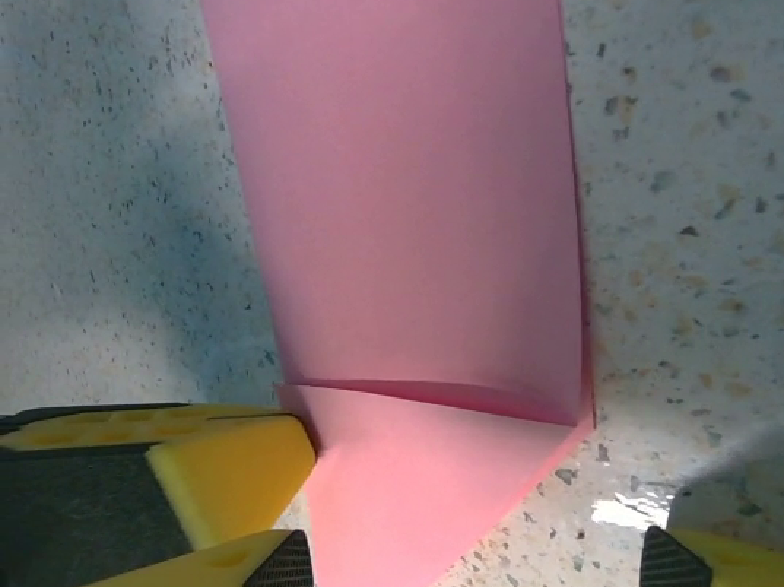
How far do I shift left or right to line up with the sheet at pixel (410, 209)? (in mm) Positive means right.
-13

Determine the axial distance between the fingertips and the sheet at pixel (410, 209). (in mm)
47

up/down in my cam frame to face the sheet at pixel (410, 209)
up

